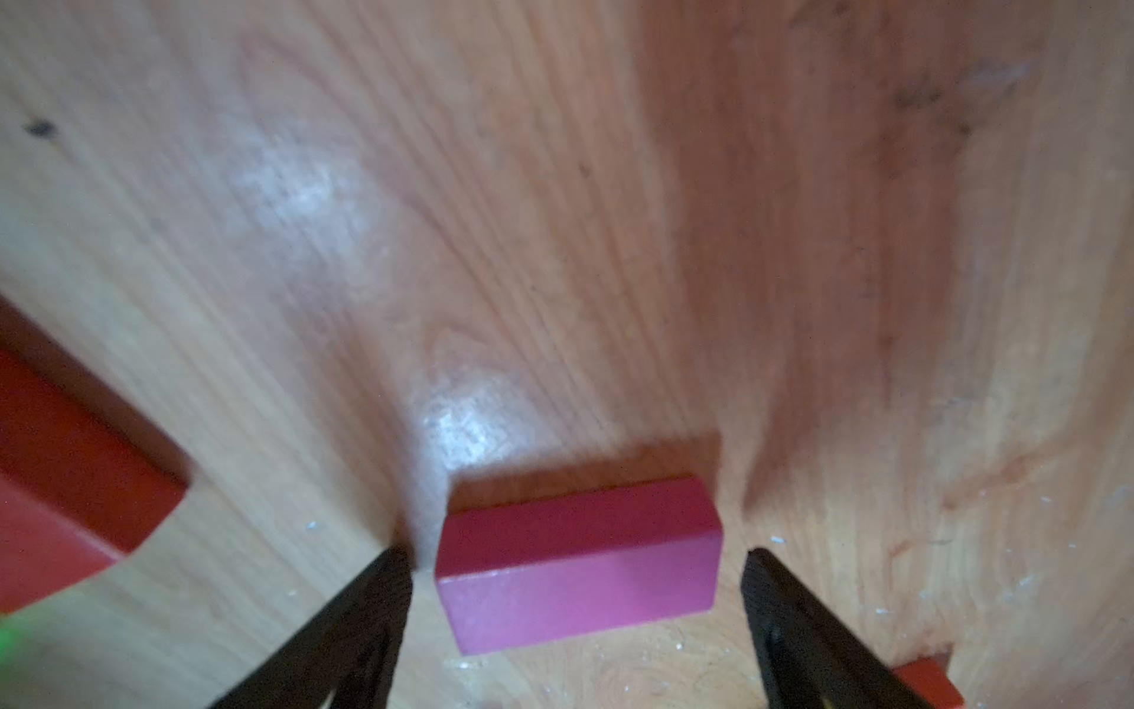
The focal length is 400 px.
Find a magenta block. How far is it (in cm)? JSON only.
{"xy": [573, 565], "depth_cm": 8.1}
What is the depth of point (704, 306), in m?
0.075
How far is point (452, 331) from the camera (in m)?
0.070
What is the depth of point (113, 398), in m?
0.068
